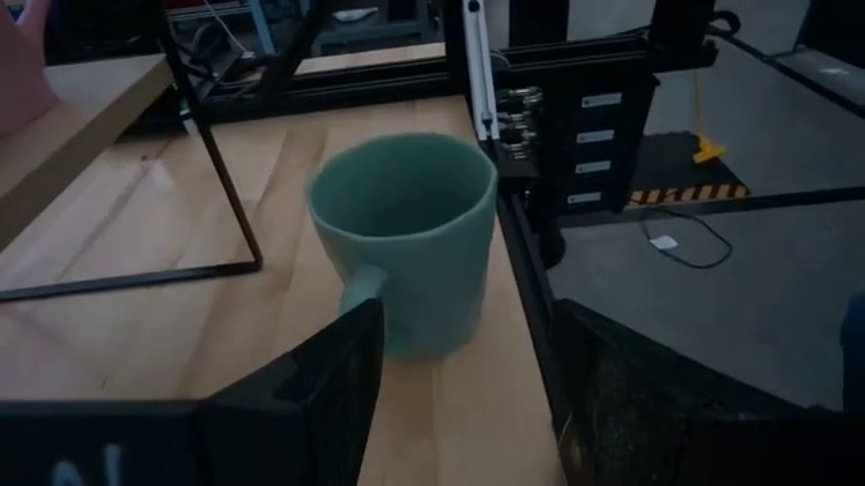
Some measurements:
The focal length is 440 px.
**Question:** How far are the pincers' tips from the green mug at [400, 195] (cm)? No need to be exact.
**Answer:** 15 cm

